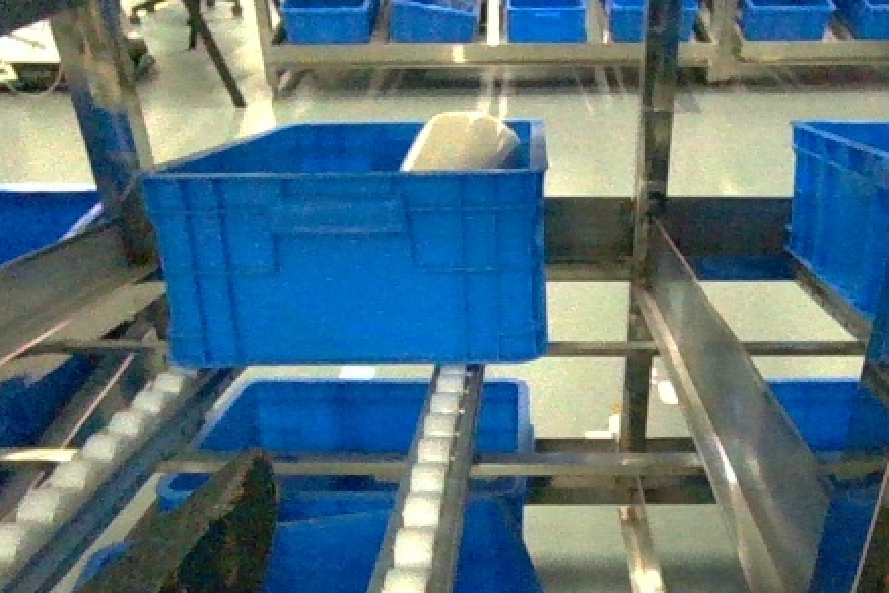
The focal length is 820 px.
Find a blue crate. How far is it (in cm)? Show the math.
Pixel: (309, 252)
Edge pixels: (161, 245), (543, 241)
Size in pixels = sqrt((543 - 161)**2 + (245 - 241)**2) = 382 px
True size ~ 30.3 cm
Distance from the camera = focal length * true size / size in pixels = 820 * 30.3 / 382 = 65.0 cm
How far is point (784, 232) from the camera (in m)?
1.05
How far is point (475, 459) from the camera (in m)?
0.62
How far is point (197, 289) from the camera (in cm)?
65.0
